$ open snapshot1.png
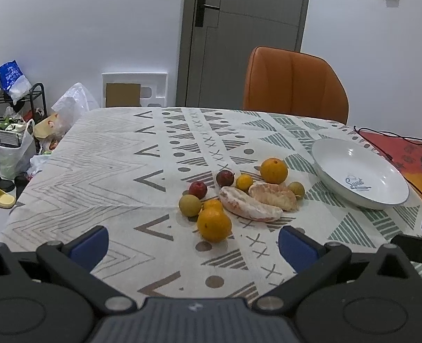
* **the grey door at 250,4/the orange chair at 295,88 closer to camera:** The orange chair
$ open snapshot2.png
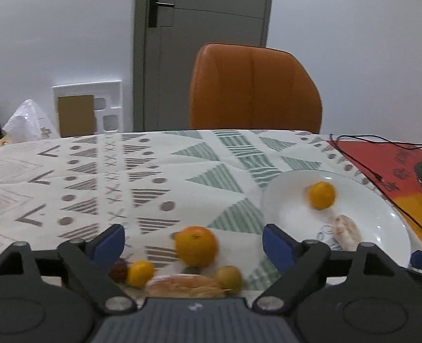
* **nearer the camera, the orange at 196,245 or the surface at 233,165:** The orange at 196,245
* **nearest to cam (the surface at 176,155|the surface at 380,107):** The surface at 176,155
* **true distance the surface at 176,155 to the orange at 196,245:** 21.0 cm
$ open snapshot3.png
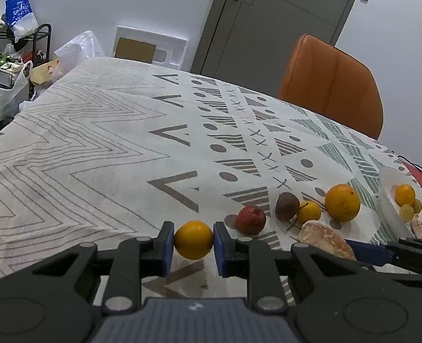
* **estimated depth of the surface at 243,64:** 159.3 cm
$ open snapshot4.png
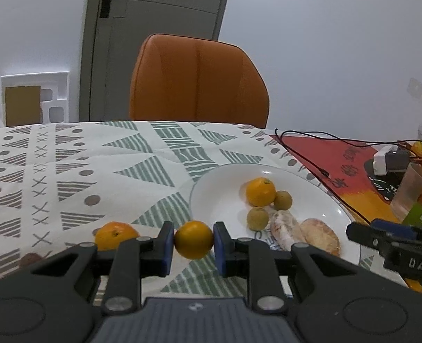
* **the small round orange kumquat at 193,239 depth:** 13.1 cm
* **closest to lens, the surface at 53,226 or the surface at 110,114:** The surface at 53,226
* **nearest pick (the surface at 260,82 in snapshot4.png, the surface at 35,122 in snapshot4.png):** The surface at 260,82 in snapshot4.png
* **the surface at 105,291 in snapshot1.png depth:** 6.2 cm
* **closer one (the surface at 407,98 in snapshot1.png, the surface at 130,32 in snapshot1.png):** The surface at 407,98 in snapshot1.png
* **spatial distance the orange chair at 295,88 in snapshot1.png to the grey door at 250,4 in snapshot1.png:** 100.1 cm
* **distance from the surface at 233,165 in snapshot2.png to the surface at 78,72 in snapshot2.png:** 142.4 cm
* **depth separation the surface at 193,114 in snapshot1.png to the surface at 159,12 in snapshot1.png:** 85.2 cm
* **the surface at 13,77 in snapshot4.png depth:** 112.5 cm
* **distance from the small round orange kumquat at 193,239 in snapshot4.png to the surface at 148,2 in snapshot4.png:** 160.3 cm
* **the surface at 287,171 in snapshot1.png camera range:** 38.4 cm
